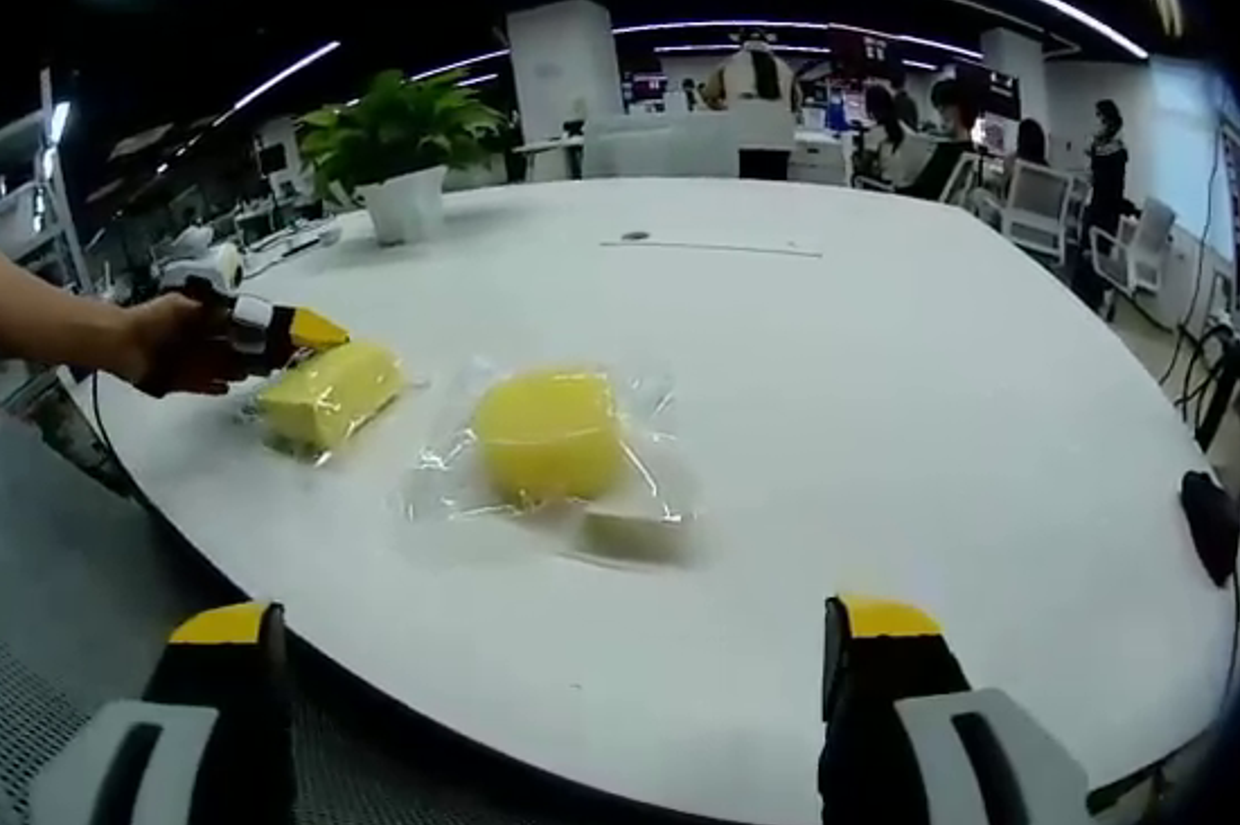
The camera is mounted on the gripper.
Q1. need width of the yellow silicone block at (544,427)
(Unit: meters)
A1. 0.068 meters

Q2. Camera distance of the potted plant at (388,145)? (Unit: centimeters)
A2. 66.7 centimeters

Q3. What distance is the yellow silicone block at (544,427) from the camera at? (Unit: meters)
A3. 0.230 meters

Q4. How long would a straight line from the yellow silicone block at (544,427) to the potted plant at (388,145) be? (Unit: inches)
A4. 26.4 inches

